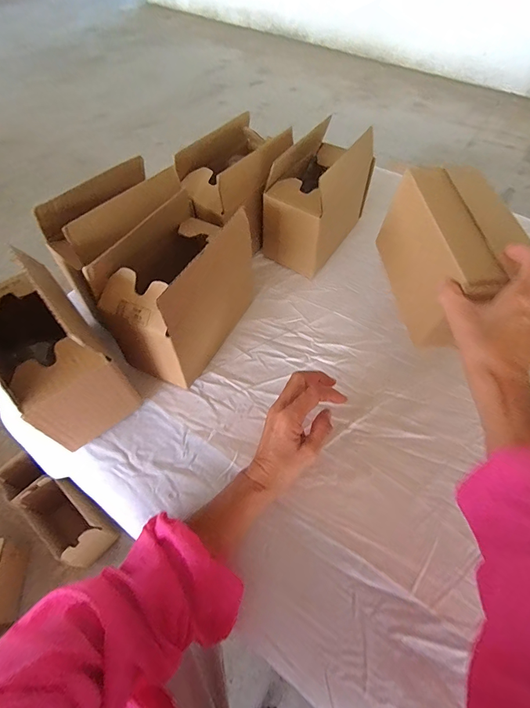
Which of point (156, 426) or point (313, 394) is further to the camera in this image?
point (156, 426)

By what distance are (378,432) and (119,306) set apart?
0.324 m

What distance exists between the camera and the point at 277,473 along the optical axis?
0.364m

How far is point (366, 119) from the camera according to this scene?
238.4 centimetres

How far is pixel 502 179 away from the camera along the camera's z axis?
205.6 centimetres

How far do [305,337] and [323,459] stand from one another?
17.0cm

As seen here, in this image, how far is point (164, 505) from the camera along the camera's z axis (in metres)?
0.401

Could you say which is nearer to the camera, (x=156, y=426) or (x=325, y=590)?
(x=325, y=590)

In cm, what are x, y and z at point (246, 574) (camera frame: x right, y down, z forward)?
(-1.8, 21.1, 36.2)

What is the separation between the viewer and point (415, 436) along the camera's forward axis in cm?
43.5

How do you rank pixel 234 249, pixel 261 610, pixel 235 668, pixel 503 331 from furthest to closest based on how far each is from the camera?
pixel 235 668 > pixel 234 249 > pixel 261 610 > pixel 503 331

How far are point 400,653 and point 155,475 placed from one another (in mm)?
285

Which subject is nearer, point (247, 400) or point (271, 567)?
point (271, 567)

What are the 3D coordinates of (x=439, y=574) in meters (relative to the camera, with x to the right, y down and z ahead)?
(0.167, 0.210, 0.365)

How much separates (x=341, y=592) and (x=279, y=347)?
0.930ft

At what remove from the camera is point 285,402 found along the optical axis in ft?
1.250

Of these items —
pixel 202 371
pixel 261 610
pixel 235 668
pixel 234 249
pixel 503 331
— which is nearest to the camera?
pixel 503 331

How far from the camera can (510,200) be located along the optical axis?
1.926 metres

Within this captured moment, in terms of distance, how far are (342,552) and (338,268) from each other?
402mm

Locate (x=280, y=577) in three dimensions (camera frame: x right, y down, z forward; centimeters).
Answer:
(1.5, 21.5, 36.6)

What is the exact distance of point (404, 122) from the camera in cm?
239.2

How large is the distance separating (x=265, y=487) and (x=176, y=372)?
0.162m

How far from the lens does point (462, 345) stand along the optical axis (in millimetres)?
320
